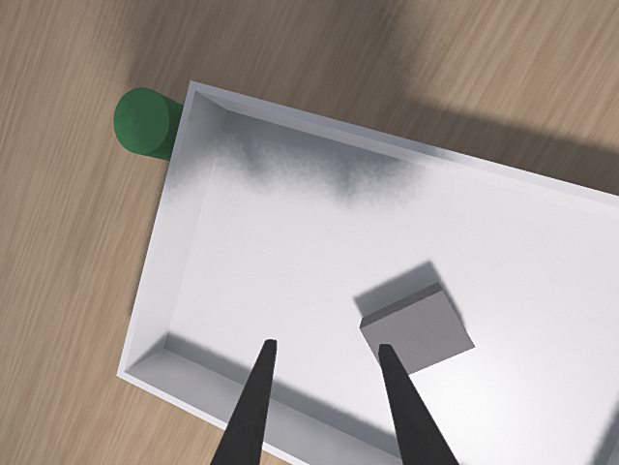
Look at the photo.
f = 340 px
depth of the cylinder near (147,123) It's 192 millimeters away.
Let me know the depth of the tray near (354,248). Roughly 210 millimeters.
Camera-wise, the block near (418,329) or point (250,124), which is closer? The closer one is the block near (418,329).
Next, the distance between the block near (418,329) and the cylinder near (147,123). Somewhere around 189 millimeters.
